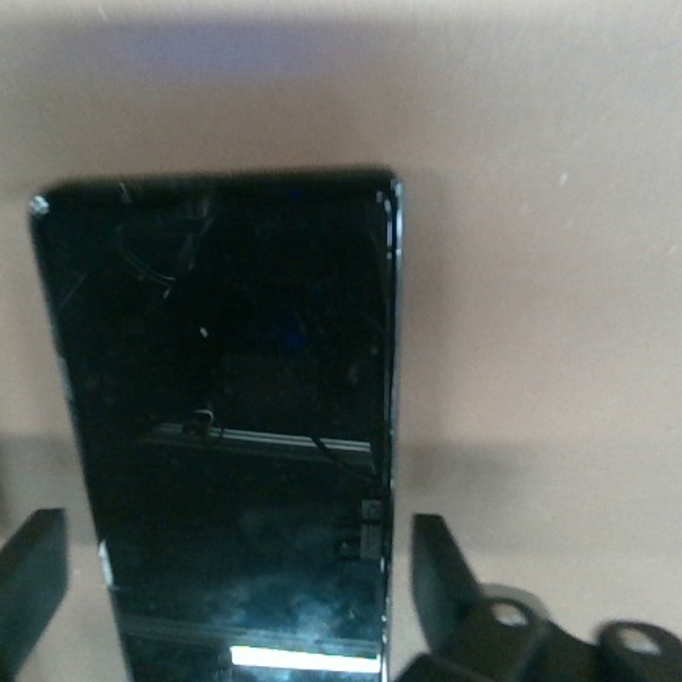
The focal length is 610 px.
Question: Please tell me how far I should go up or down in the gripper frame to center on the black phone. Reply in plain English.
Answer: Move 4 cm up.

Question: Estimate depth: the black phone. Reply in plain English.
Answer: The camera is 13 cm from the black phone.

